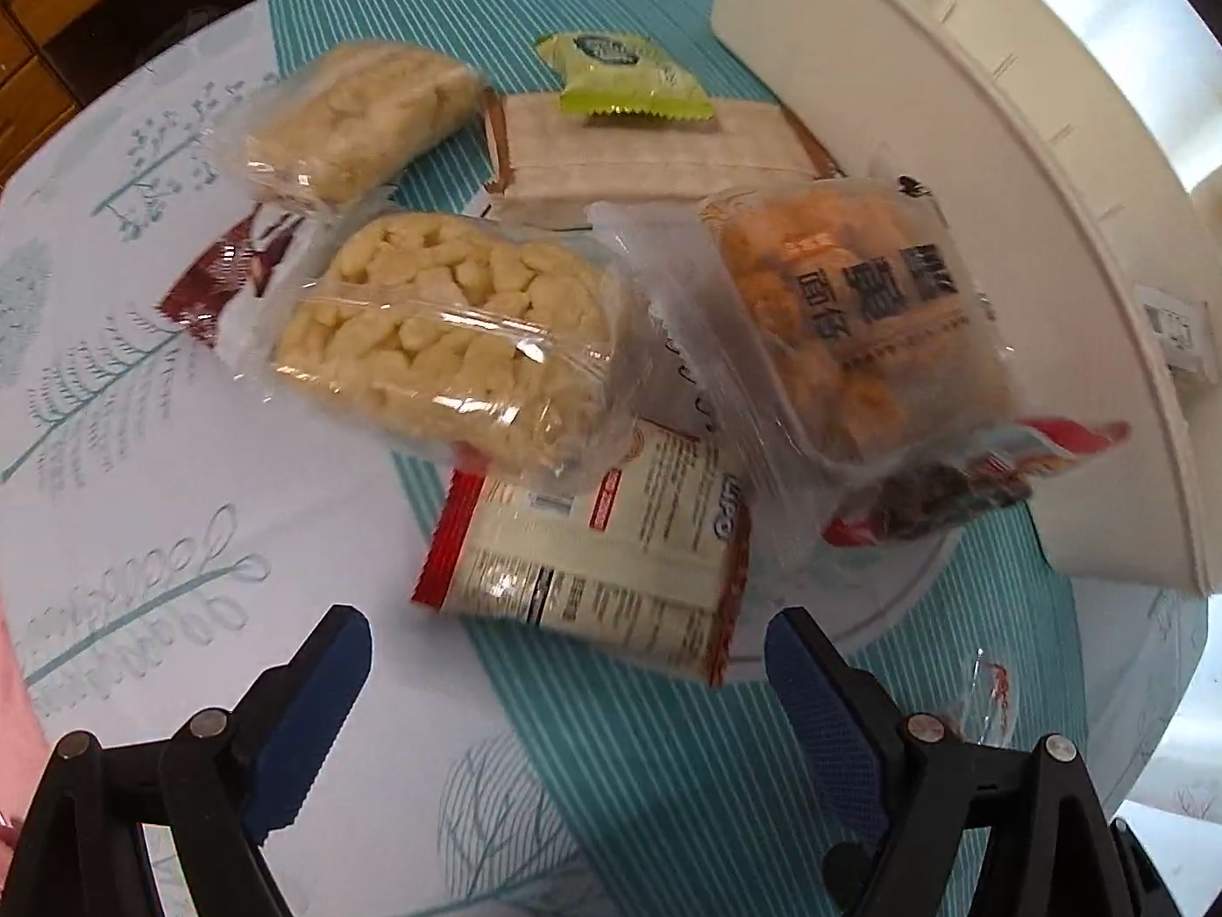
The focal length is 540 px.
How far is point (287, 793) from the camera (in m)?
0.07
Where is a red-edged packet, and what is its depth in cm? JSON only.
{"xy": [635, 568], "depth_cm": 13.4}
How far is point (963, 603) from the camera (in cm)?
15.5
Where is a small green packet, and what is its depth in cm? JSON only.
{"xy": [616, 73], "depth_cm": 13.9}
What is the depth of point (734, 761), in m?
0.14
